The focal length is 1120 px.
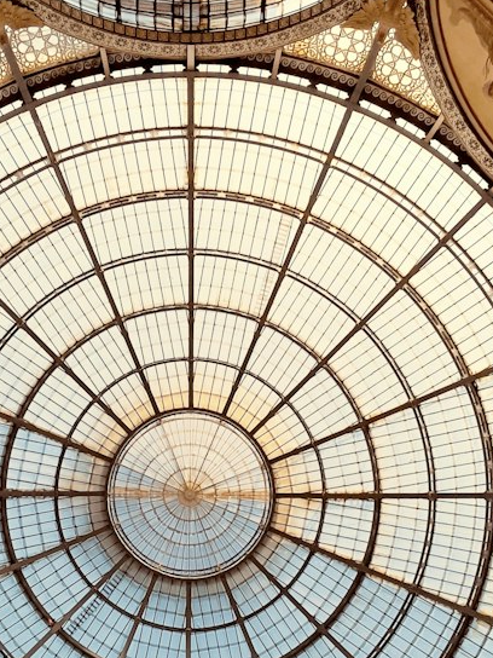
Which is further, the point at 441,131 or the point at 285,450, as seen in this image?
the point at 285,450

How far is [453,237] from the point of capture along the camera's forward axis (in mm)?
25230

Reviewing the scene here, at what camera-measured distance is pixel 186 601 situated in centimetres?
2935

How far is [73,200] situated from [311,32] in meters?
7.06

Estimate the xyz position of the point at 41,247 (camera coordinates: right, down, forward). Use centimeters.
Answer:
(-480, -187, 2648)

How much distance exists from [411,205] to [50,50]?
8384 millimetres

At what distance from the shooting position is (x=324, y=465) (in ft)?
94.1

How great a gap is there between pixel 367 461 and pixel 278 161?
784cm

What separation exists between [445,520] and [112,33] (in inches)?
538

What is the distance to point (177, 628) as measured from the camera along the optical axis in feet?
95.9

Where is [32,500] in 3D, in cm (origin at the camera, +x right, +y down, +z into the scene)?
(-547, 436, 2803)

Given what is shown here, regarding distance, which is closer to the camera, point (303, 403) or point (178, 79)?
point (178, 79)

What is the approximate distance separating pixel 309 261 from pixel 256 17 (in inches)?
247

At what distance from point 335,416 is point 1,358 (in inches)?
333

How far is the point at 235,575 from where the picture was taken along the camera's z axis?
29.2 meters

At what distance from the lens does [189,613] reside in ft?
96.0

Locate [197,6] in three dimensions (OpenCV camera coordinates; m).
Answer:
(-1.02, -6.42, 23.74)

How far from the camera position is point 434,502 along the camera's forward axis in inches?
1079

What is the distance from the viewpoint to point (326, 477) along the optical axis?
94.0ft

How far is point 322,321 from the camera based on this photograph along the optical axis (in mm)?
27933

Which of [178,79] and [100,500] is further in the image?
[100,500]
